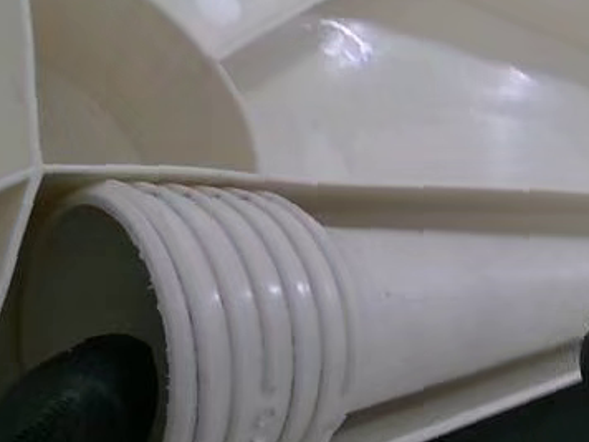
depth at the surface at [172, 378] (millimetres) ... 81
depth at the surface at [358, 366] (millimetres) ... 98
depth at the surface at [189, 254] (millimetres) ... 85
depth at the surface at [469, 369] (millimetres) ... 132
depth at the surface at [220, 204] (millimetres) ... 95
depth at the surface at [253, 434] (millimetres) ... 88
